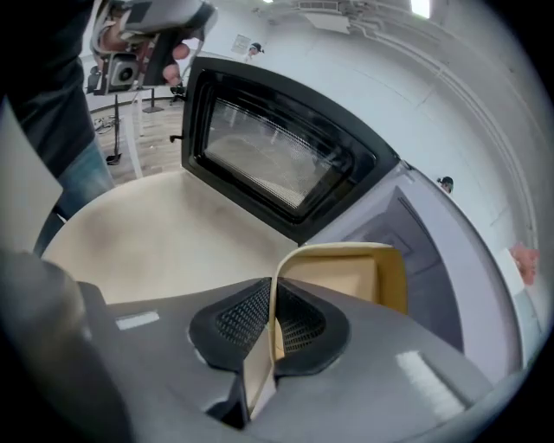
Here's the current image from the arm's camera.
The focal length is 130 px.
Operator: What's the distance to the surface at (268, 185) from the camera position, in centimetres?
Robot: about 23 centimetres
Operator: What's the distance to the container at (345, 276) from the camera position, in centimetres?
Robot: about 13 centimetres
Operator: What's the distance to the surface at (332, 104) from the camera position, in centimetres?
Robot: about 12 centimetres
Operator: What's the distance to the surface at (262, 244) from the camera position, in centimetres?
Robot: about 26 centimetres
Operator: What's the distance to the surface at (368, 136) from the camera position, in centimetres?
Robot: about 12 centimetres
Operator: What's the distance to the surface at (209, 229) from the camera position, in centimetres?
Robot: about 24 centimetres
